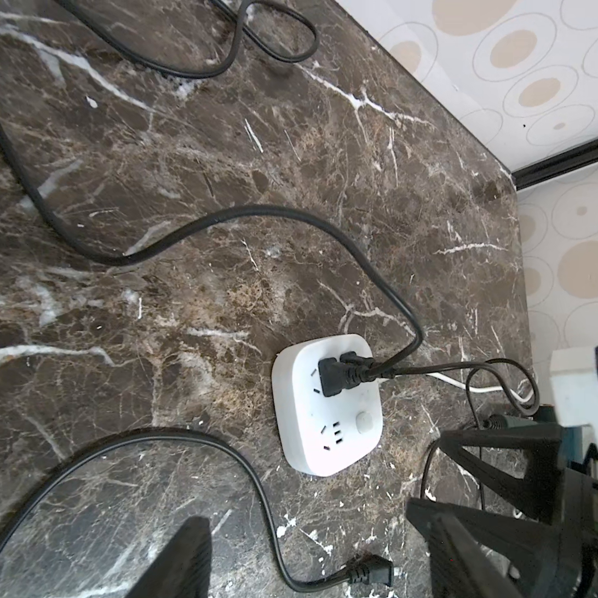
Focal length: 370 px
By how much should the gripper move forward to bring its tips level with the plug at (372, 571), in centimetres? 13.4 cm
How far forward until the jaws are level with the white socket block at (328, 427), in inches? 6.3 in
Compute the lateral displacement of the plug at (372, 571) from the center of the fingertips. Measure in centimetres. Right by 4.7 cm
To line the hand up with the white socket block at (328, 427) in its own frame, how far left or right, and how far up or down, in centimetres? Right by 0.8 cm, down by 10.6 cm
